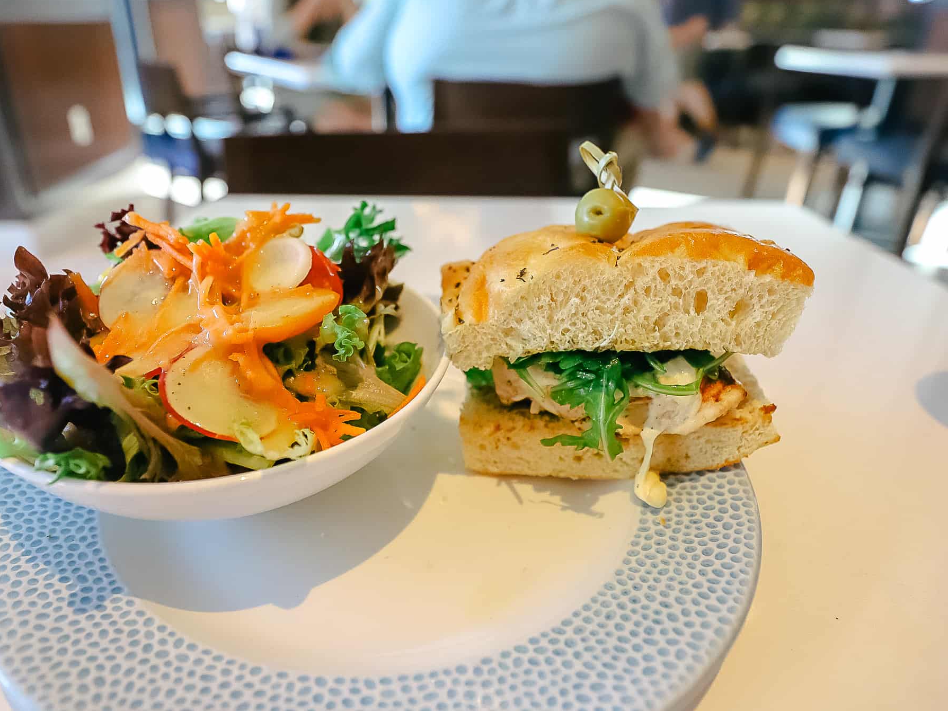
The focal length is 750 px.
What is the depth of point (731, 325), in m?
0.232
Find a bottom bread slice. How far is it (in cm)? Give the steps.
Location: (671, 452)
Edges: (463, 443), (778, 437)
Size in the image = √((778 - 463)² + (443 - 437)²) = 315 px
True size ≈ 10.4 cm
Distance = focal length · true size / size in the image = 750 · 10.4 / 315 = 24.8 cm
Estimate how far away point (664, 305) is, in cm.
22.9
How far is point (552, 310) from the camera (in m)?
0.234
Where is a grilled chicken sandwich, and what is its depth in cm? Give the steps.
Location: (617, 349)
Edges: (461, 369), (796, 323)
Size in the image = √((796 - 461)² + (369 - 323)²) = 338 px
True size ≈ 10.8 cm
Distance = focal length · true size / size in the image = 750 · 10.8 / 338 = 24.0 cm
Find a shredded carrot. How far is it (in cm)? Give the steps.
Location: (326, 421)
Edges: (294, 412), (360, 434)
Size in the image = √((360 - 294)² + (434 - 412)²) = 70 px
True size ≈ 2.0 cm
Distance = focal length · true size / size in the image = 750 · 2.0 / 70 = 21.4 cm
